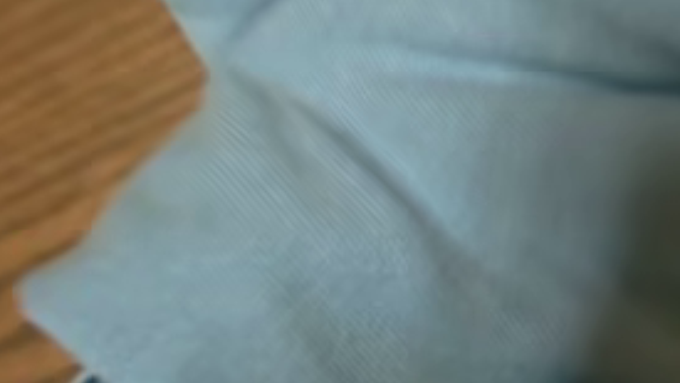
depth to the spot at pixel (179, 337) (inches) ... 5
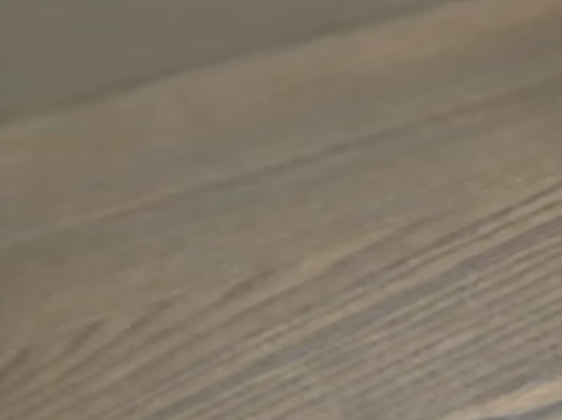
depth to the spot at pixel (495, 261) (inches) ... 16
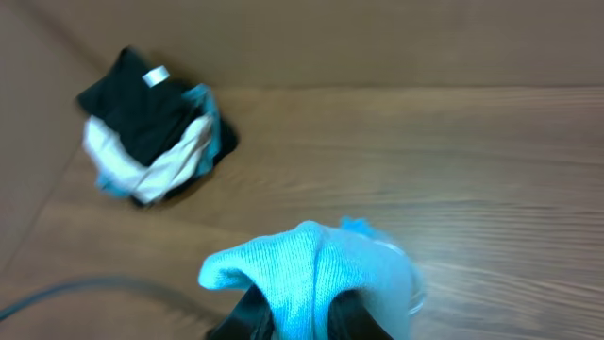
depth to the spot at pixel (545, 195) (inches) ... 20
